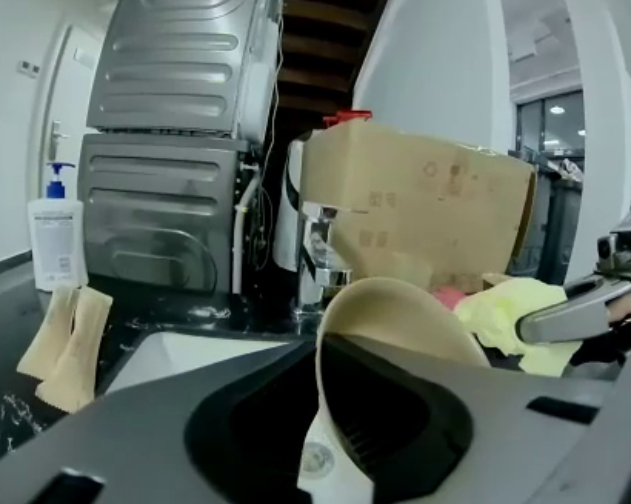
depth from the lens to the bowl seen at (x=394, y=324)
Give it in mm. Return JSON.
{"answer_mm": 150}

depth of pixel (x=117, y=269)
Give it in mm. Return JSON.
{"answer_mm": 584}

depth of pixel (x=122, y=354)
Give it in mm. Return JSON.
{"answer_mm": 221}

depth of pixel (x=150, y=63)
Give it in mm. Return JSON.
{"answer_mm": 430}

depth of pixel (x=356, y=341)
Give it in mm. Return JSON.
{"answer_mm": 104}

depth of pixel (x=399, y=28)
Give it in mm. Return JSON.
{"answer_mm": 1056}

